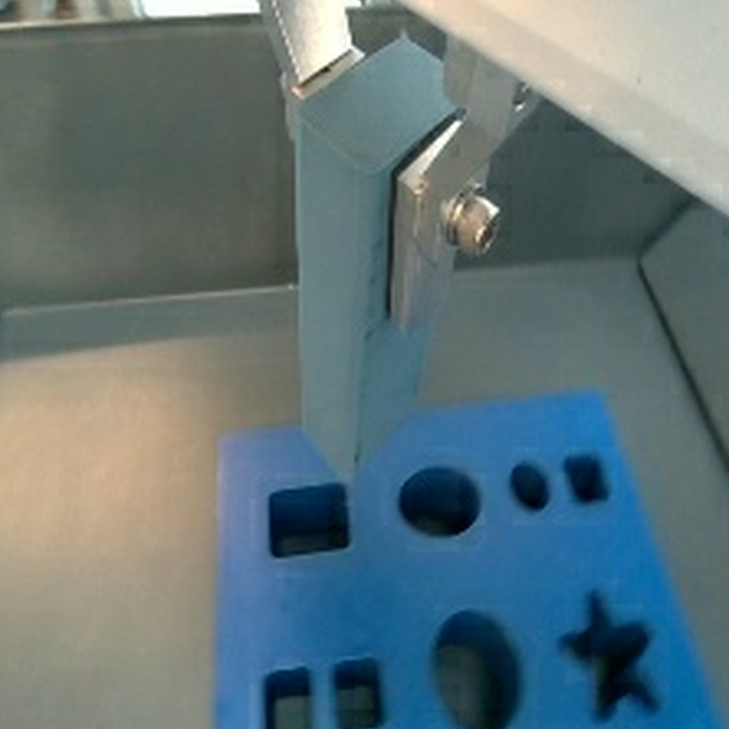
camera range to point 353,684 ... 25.8cm
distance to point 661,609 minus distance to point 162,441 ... -8.5cm
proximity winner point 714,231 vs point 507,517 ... point 507,517
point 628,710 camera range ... 23.5cm
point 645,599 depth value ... 25.8cm
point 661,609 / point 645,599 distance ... 0.8cm
